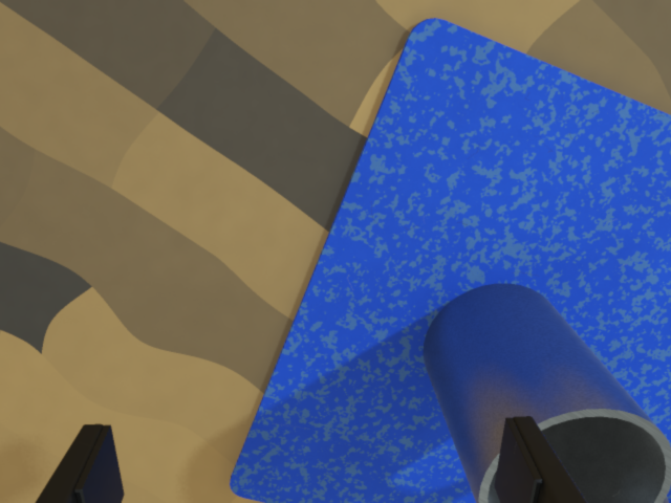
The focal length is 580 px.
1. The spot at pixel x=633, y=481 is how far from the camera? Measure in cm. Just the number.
20.7
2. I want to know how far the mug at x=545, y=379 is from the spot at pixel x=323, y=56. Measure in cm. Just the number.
13.9
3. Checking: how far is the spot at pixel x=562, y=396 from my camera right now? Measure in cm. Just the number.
18.4
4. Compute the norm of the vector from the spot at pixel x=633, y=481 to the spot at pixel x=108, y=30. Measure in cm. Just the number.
24.7
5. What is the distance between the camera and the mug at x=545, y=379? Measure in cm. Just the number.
19.3
